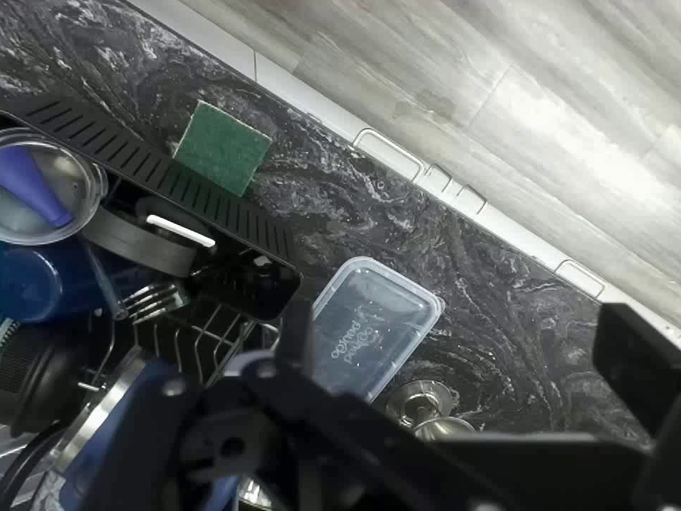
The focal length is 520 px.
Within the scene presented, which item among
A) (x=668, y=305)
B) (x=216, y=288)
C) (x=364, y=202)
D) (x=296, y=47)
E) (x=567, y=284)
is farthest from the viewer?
(x=668, y=305)

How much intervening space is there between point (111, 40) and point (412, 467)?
523mm

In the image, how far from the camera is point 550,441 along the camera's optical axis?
0.305 feet

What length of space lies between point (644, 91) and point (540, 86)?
36.6 cm

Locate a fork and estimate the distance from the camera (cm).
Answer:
(155, 301), 41.7 cm

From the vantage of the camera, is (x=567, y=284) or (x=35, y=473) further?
(x=567, y=284)

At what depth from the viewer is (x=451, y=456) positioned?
8.4 cm

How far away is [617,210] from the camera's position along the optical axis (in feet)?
5.971

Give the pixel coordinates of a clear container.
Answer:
[378,327]

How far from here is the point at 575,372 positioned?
795mm

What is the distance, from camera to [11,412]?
40.4cm

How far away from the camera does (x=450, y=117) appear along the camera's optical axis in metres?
1.573

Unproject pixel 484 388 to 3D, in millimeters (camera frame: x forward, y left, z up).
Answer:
(770, -216, -199)

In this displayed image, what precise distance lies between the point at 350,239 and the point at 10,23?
1.258 feet

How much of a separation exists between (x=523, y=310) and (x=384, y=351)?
205 millimetres

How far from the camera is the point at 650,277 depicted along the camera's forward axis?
198.7 centimetres

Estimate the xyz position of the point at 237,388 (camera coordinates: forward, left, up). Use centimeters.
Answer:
(11.4, 2.2, -2.9)

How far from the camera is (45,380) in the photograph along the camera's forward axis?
1.329ft

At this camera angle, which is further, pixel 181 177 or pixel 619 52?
pixel 619 52

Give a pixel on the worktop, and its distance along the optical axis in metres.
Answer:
[496,304], 0.705 metres
